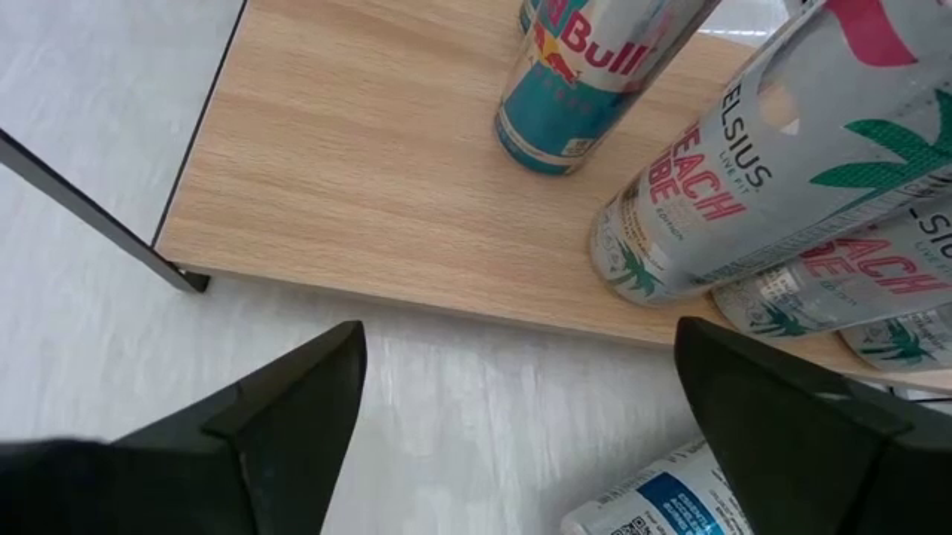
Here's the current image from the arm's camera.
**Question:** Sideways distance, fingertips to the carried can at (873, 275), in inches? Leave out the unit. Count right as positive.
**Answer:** +4.9

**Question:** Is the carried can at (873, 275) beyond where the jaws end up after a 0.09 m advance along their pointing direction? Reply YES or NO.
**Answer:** NO

